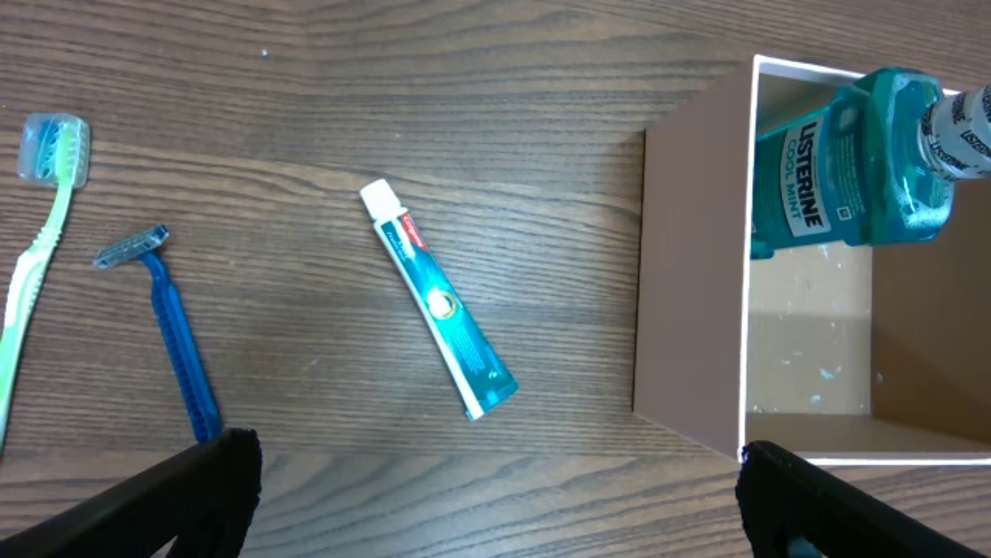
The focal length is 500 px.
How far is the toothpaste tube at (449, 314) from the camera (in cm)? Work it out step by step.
Actual size ≈ 14.2 cm
Edges: (383, 180), (495, 406)
Size in the image = √((495 − 383)² + (406 − 180)²) = 252 px
Distance from the camera = focal length × actual size ÷ size in the image = 500 × 14.2 ÷ 252 = 28.2 cm
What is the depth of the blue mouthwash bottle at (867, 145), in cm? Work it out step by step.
Actual size ≈ 7.4 cm
Edges: (860, 79), (878, 244)
Size in the image = √((878 − 860)² + (244 − 79)²) = 166 px
Distance from the camera = focal length × actual size ÷ size in the image = 500 × 7.4 ÷ 166 = 22.3 cm
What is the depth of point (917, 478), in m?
0.359
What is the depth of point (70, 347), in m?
0.255
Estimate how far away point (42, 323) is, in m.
0.253
